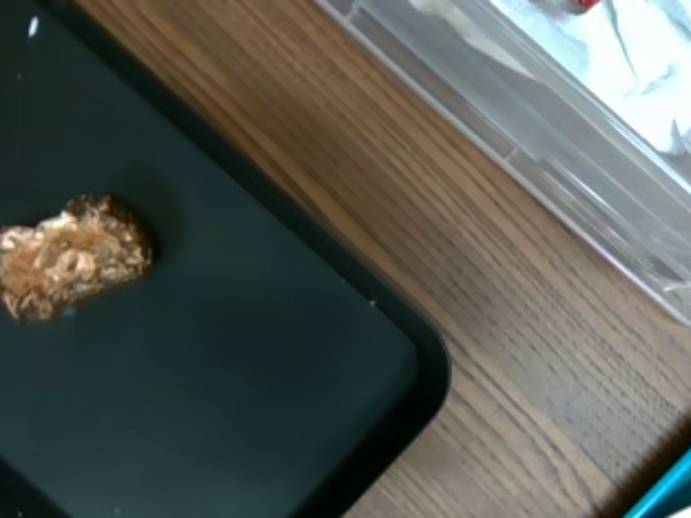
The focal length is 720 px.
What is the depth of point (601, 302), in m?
0.30
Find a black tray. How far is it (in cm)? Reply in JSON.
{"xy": [145, 439], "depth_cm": 29.6}
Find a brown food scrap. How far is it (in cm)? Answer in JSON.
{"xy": [56, 262], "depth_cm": 27.2}
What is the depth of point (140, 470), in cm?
29.7
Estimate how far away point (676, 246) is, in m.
0.26
